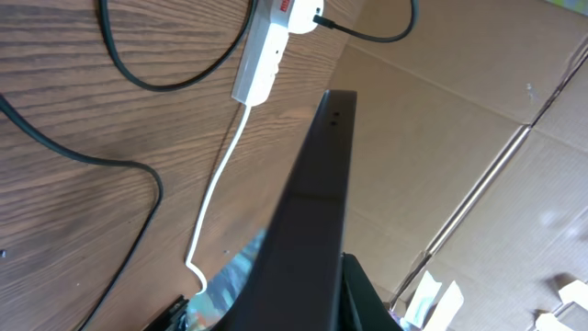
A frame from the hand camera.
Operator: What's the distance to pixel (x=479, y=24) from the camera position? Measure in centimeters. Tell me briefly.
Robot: Measured from the camera, pixel (x=479, y=24) is 61.0 centimetres away.
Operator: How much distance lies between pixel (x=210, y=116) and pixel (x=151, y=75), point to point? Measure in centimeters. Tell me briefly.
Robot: Pixel (x=151, y=75) lies at a distance from pixel (x=210, y=116) of about 11.3 centimetres.
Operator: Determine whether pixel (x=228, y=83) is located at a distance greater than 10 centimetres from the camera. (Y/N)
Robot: Y
